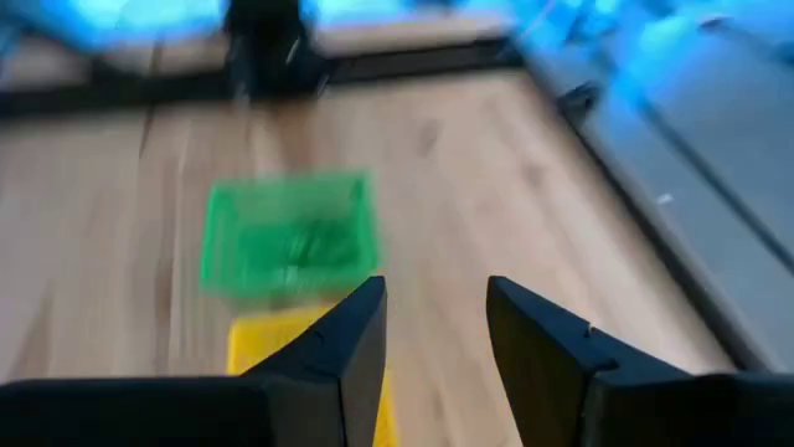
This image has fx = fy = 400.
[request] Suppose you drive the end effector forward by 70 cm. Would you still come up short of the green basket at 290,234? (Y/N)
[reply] N
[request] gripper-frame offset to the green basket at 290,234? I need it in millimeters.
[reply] Move 130 mm left, 102 mm down and 291 mm forward.
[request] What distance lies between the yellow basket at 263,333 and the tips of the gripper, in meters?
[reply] 0.252 m from the fingertips.
